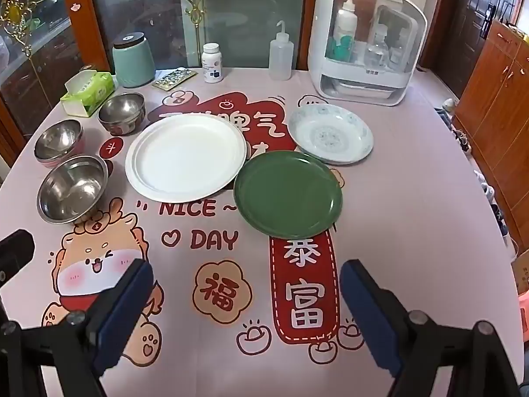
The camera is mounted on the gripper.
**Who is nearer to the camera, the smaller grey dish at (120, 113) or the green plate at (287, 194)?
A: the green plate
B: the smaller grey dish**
A: the green plate

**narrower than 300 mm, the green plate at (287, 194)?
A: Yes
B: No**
A: Yes

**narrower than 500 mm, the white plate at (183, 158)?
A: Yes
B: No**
A: Yes

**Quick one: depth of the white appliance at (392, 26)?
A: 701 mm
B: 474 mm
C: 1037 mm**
B: 474 mm

